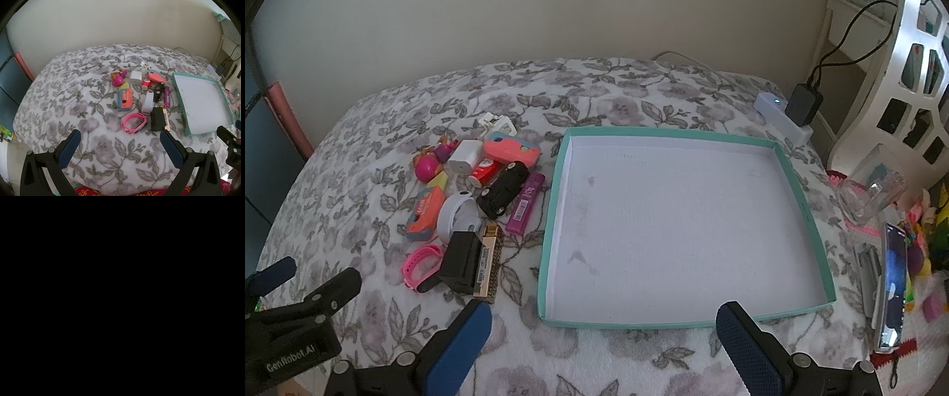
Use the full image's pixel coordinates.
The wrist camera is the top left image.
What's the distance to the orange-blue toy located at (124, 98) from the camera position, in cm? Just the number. 26.5
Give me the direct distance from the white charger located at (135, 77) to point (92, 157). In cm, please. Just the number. 27.7
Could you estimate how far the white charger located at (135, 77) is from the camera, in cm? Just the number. 30.5
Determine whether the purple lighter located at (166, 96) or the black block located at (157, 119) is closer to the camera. black block
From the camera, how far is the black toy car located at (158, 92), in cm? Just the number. 25.4
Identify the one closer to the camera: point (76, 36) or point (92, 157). point (92, 157)
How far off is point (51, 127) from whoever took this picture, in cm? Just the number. 25.2
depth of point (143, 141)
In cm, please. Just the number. 21.0
